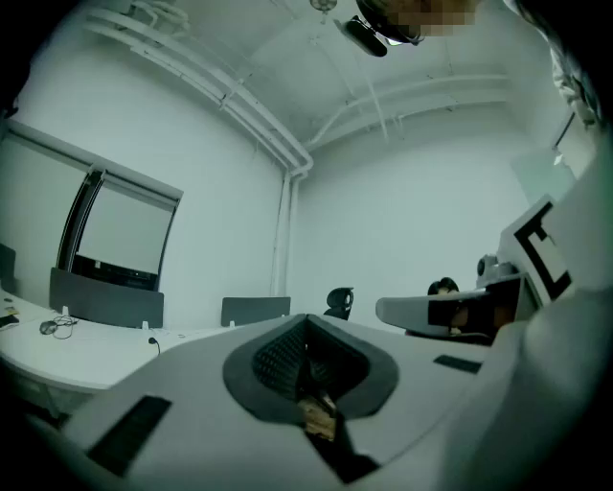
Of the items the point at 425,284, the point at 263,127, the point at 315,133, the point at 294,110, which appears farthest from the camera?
the point at 315,133

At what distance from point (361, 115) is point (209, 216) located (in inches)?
88.38

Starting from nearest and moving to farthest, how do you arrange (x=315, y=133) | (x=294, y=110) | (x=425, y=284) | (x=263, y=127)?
1. (x=425, y=284)
2. (x=263, y=127)
3. (x=294, y=110)
4. (x=315, y=133)

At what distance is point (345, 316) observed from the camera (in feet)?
3.85

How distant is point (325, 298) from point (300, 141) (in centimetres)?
235.8

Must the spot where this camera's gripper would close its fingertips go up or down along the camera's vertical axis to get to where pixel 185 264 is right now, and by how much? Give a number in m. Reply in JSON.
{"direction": "down", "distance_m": 0.091}

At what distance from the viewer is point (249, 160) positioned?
4.898ft

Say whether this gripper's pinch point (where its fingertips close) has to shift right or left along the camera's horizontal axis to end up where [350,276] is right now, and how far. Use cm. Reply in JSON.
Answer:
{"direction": "right", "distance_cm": 46.1}

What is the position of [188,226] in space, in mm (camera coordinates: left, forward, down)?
(906, 928, -138)

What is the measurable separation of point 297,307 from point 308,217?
1.20m

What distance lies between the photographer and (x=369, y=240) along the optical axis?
148.4 centimetres

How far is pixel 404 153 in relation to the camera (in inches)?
57.15

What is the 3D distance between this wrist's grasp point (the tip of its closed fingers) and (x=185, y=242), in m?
1.21

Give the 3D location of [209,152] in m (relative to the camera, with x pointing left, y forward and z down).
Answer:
(0.924, 1.091, -0.875)

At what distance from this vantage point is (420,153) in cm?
133.7

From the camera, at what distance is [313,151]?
2355 mm

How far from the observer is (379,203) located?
151.1 centimetres

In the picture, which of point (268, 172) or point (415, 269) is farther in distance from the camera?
point (268, 172)

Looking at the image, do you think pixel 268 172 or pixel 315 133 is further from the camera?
pixel 315 133

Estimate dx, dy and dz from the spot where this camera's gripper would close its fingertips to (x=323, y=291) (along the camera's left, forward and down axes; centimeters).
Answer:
(-18.5, 149.0, 47.5)

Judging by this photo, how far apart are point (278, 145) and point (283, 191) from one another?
599 mm

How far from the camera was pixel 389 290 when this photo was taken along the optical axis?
1263 millimetres

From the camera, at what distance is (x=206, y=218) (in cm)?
106.0

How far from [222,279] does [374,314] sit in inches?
56.81

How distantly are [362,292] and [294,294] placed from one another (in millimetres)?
809

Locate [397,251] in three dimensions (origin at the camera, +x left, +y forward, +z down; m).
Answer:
(-0.905, 1.309, 0.070)

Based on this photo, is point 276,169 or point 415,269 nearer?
point 415,269
